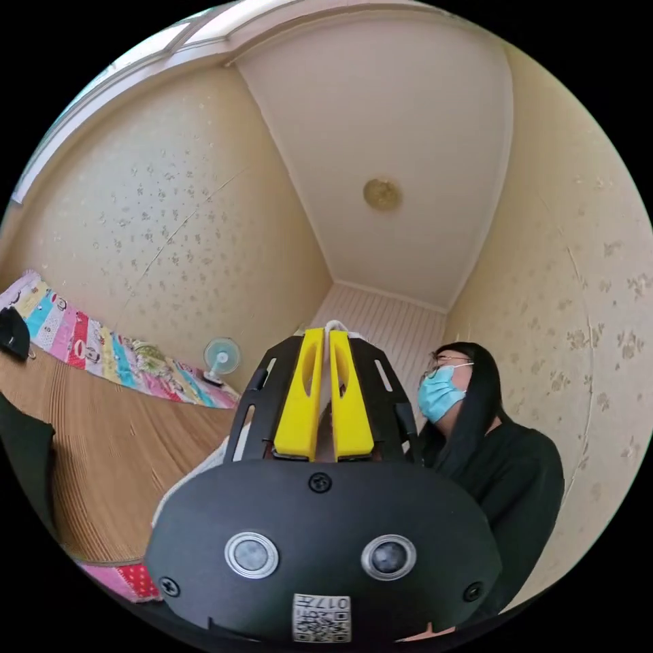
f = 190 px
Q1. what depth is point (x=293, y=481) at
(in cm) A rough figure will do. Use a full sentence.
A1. From the lens, point (x=293, y=481) is about 5 centimeters away.

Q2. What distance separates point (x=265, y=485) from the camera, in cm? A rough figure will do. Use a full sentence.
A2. The camera sees point (x=265, y=485) at a depth of 4 centimeters.

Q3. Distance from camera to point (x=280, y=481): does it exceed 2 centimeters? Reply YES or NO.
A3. YES

